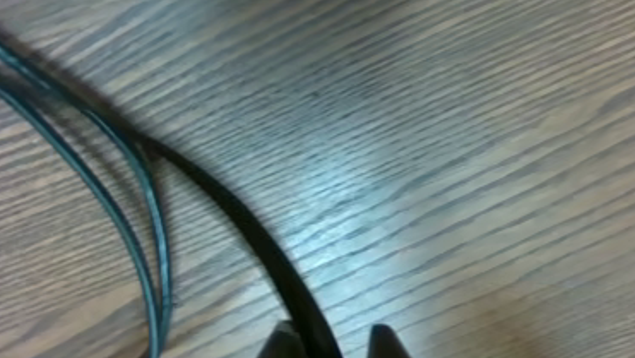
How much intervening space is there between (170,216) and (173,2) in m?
0.078

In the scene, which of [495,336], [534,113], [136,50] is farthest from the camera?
[495,336]

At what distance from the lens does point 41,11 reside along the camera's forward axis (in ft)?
0.545

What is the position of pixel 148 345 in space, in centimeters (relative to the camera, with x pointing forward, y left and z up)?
(23.6, 6.9, -6.8)

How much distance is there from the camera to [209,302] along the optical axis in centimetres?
22.8

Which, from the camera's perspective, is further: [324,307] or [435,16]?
[324,307]

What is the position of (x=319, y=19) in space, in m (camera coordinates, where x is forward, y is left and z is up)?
(0.173, -0.001, 0.050)

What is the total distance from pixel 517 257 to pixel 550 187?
1.36 inches

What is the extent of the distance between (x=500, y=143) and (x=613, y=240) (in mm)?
75

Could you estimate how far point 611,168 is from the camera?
0.687ft

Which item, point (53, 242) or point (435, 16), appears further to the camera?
point (53, 242)

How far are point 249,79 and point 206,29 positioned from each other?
21 mm

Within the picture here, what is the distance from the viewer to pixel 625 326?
25.4 cm

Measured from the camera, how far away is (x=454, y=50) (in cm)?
18.1

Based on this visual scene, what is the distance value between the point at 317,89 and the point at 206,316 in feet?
0.350

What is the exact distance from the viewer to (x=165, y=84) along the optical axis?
0.181 metres

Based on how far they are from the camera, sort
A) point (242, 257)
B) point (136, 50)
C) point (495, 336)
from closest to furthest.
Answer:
1. point (136, 50)
2. point (242, 257)
3. point (495, 336)

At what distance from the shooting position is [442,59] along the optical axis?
0.598 ft

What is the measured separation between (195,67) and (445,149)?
92 mm

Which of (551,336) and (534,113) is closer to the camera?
(534,113)

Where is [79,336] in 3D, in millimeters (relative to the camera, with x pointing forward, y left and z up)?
(232, 95, -63)

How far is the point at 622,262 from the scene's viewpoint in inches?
9.24

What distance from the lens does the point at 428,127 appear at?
7.67 inches
